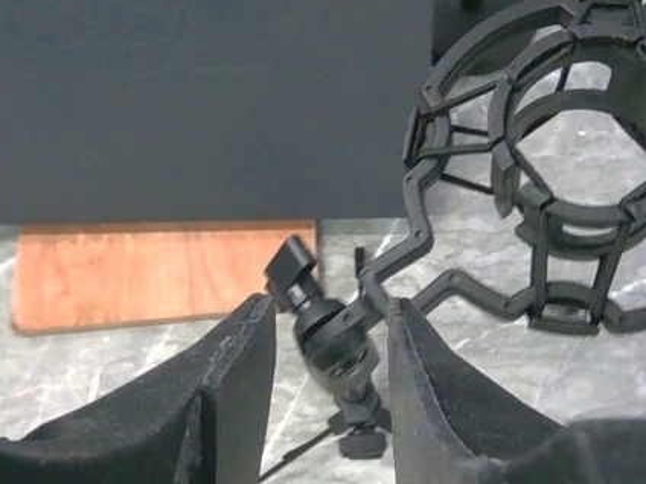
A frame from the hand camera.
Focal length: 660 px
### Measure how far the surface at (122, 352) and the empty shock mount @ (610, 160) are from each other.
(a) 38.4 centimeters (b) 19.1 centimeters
(a) 38.4 centimeters

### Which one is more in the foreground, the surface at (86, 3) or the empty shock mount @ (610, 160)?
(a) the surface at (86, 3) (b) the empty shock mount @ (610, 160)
(a) the surface at (86, 3)

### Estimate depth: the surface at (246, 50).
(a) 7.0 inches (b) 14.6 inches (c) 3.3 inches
(b) 14.6 inches

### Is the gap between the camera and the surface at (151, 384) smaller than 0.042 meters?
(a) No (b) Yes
(a) No

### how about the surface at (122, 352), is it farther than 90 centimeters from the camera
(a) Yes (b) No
(b) No

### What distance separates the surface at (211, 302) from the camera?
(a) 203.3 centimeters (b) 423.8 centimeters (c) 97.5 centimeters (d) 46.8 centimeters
(d) 46.8 centimeters

